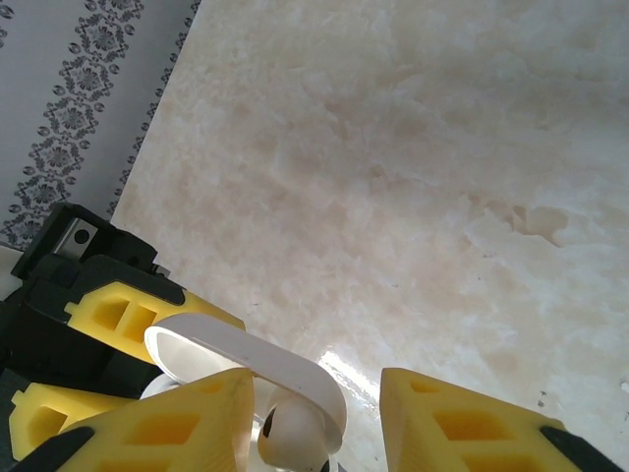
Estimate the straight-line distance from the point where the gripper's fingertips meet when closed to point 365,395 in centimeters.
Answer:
29.0

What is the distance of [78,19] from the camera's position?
503 millimetres

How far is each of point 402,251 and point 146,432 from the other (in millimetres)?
309

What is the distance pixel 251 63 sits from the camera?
0.481 meters

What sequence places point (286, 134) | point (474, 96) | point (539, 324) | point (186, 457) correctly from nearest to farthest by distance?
point (186, 457), point (539, 324), point (474, 96), point (286, 134)

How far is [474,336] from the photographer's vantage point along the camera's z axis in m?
0.317

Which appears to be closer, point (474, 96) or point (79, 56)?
point (474, 96)

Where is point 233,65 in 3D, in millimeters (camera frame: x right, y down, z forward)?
(-105, -226, 497)

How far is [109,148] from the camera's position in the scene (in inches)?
23.97

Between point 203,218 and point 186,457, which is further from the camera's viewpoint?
point 203,218

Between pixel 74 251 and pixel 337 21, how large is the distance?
386mm

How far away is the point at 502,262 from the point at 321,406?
0.882ft

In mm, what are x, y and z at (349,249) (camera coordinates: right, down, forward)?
(34, 9, 384)

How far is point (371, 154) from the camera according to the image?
0.384 m

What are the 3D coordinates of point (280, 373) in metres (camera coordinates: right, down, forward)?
(-0.008, 0.033, 0.096)

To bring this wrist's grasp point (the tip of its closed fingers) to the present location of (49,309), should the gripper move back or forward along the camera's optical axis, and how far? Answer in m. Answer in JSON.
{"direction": "forward", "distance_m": 0.034}

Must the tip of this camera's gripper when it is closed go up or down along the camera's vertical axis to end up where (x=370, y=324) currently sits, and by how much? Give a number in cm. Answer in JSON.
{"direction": "down", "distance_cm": 4.3}

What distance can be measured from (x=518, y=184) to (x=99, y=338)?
0.313 meters

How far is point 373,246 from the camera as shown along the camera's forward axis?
0.371 m

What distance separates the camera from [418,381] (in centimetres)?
8.2

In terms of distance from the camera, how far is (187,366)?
0.349 ft

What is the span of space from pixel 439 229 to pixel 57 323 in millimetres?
290

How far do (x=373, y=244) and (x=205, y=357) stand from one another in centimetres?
28.3

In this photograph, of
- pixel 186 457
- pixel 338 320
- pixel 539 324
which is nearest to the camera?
pixel 186 457

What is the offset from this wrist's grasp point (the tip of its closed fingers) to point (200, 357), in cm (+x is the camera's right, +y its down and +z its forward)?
(-3.2, -0.4, 1.0)

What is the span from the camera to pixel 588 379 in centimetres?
27.6
